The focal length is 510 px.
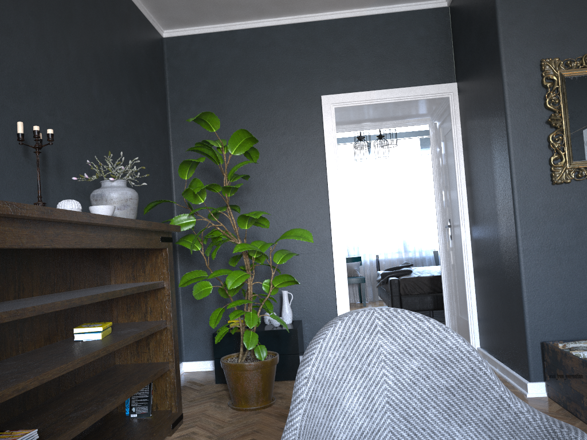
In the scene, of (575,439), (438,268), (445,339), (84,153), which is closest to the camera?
(575,439)

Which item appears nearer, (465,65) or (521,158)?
(521,158)

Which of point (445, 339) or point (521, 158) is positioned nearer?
point (445, 339)

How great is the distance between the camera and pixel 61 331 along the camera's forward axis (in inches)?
97.4

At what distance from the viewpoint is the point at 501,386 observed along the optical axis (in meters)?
1.14

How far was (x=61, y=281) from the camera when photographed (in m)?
2.50

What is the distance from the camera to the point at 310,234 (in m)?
3.06

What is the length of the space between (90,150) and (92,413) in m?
1.59

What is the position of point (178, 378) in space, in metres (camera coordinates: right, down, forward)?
(-0.67, 0.88, 2.98)

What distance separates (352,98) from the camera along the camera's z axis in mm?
4322

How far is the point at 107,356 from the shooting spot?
115 inches

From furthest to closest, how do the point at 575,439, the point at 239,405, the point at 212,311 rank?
the point at 212,311 > the point at 239,405 > the point at 575,439

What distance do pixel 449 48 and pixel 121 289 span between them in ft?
11.1

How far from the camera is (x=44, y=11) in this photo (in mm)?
2623

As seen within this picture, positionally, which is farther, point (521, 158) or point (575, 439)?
point (521, 158)

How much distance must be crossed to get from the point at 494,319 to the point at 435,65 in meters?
2.16

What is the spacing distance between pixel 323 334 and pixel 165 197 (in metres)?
3.35

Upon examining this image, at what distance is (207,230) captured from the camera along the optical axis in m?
4.43

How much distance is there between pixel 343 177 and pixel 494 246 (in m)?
5.41

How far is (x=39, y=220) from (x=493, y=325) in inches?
124

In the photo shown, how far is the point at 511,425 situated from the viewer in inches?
43.5

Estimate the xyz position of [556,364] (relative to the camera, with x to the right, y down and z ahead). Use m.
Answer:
(1.47, 0.76, 2.83)

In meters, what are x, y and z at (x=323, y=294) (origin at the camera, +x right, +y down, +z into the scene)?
(0.25, 0.57, 4.32)
